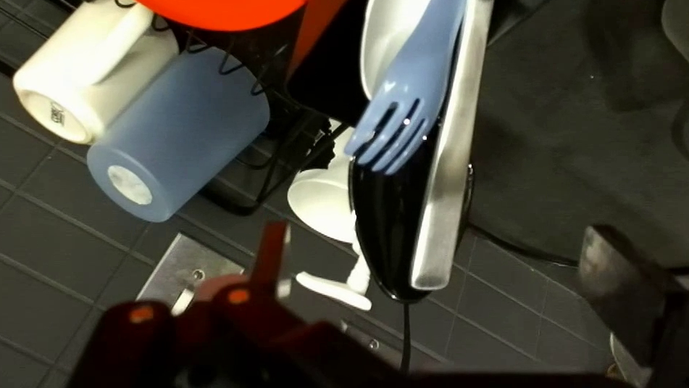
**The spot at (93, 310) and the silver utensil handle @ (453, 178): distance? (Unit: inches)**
12.6 in

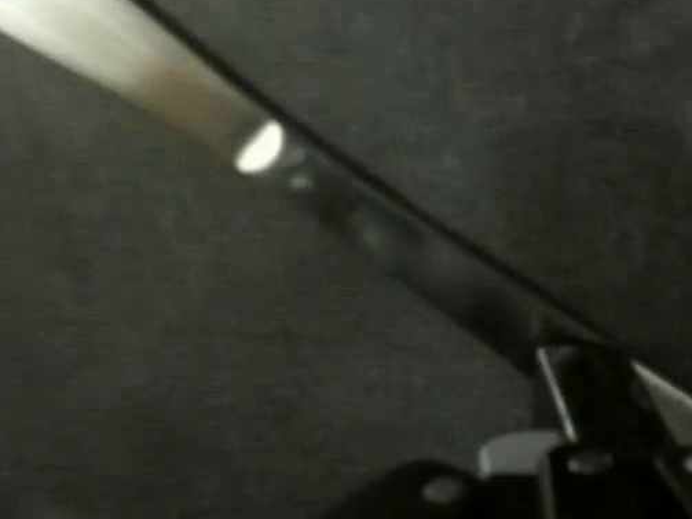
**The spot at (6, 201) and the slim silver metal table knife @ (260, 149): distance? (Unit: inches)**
1.7 in

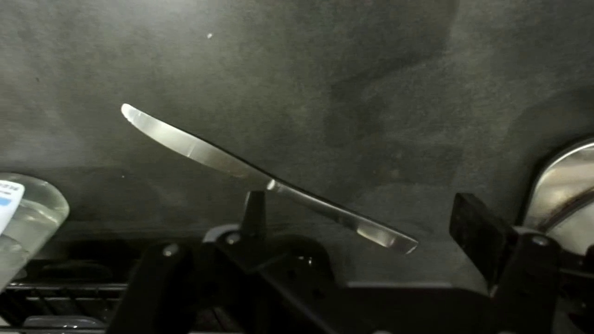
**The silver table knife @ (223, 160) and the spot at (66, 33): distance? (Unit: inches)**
4.3 in

